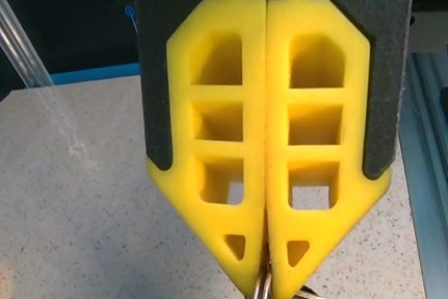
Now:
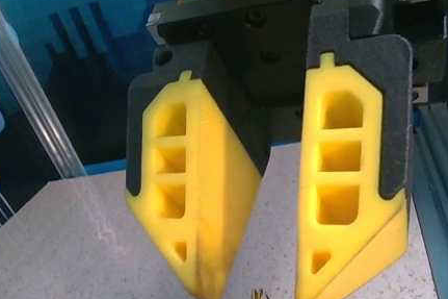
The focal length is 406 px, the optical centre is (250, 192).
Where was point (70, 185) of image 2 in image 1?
[36, 96]
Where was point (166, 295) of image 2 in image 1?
[142, 212]
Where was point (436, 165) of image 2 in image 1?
[422, 88]
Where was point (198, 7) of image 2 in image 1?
moved
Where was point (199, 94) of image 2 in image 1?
moved
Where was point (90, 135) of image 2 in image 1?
[56, 40]
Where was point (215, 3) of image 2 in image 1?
moved
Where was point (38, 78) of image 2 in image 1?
out of view
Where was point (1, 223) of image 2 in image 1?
out of view
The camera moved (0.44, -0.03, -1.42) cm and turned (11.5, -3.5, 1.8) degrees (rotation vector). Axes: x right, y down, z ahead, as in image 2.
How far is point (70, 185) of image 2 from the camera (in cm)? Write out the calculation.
Same point in image 1: (36, 96)
Lens distortion: small
Corrected for the turn = (36, 96) rotated by (-11.5, 3.5, -1.8) degrees = (70, 187)
Disparity in y = 187 - 185 = 2 px, too small to triangulate
Depth ≈ 81.0 cm
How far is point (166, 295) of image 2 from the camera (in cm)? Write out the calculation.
Same point in image 1: (142, 212)
Lens distortion: small
Corrected for the turn = (142, 212) rotated by (-11.5, 3.5, -1.8) degrees = (167, 298)
Disparity in y = 298 - 295 = 3 px, too small to triangulate
Depth ≈ 46.4 cm
